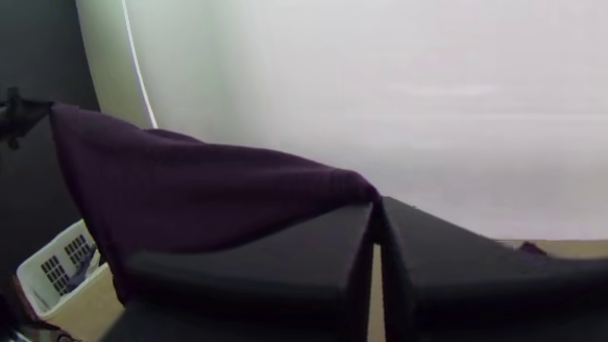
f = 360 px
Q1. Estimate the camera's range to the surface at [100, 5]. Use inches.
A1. 48.3

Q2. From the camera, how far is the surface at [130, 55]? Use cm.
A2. 123.3

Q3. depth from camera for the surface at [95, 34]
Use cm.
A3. 133.9

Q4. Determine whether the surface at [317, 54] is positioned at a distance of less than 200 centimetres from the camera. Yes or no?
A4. yes

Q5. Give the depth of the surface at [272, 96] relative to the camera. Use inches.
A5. 37.0

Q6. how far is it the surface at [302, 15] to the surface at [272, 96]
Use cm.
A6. 24.3

